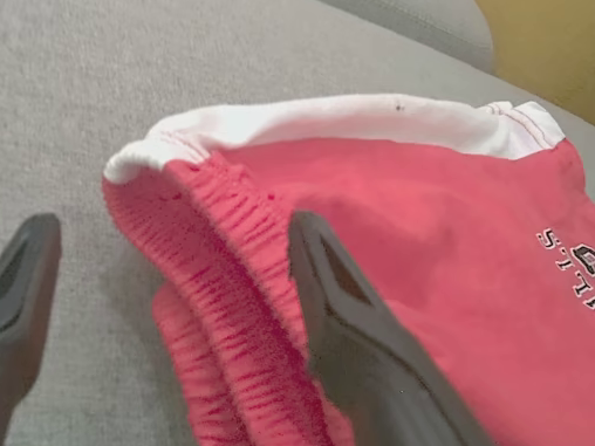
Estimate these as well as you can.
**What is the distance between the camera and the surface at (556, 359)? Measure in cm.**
It's roughly 21.3 cm from the lens.

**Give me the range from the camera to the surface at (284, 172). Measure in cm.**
It's 18.0 cm away.

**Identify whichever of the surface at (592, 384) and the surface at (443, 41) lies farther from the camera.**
That's the surface at (443, 41).

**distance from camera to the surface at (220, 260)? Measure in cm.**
13.8 cm, roughly.

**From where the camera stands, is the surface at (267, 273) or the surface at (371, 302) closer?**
I'd say the surface at (371, 302).

